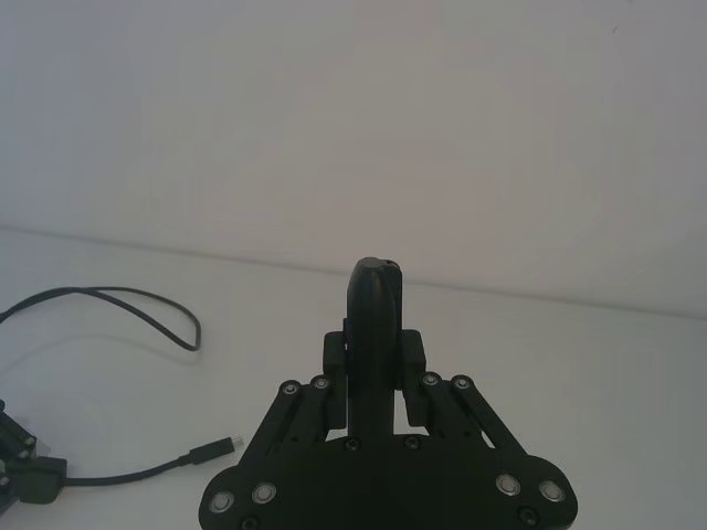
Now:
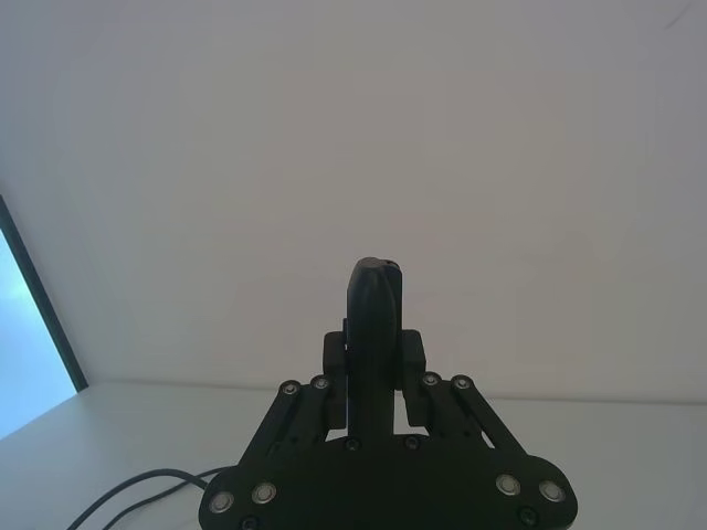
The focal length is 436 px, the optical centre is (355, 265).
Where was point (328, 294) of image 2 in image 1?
[214, 146]
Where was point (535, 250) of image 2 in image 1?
[412, 134]
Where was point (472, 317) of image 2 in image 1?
[346, 191]
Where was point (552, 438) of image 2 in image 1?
hidden
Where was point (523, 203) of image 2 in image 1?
[409, 86]
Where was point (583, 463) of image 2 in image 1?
[411, 320]
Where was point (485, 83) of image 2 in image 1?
out of view
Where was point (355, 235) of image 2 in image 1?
[249, 88]
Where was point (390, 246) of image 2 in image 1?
[282, 106]
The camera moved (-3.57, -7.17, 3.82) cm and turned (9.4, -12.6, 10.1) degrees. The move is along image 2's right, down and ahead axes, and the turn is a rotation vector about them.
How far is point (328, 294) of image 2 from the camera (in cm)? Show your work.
Same point in image 1: (214, 146)
Lens distortion: small
With the camera's turn undone = (214, 146) rotated by (-9.4, 12.6, -10.1) degrees = (305, 240)
Disparity in y = 240 - 294 = -54 px
Pixels from centre = 240 - 265 = -25 px
Depth = (focal length · move down - pixels from centre · move ahead) / disparity = (436 · (-7.17) - (-25) · 3.82) / (-54) = (-3126.12 - (-95.5)) / (-54) = -3030.62 / (-54) = 56.1 cm
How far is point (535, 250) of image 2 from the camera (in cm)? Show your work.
Same point in image 1: (412, 134)
Lens distortion: small
With the camera's turn undone = (412, 134) rotated by (-9.4, 12.6, -10.1) degrees = (491, 188)
Disparity in y = 188 - 250 = -62 px
Pixels from centre = 188 - 265 = -77 px
Depth = (focal length · move down - pixels from centre · move ahead) / disparity = (436 · (-7.17) - (-77) · 3.82) / (-62) = (-3126.12 - (-294.14)) / (-62) = -2831.98 / (-62) = 45.7 cm
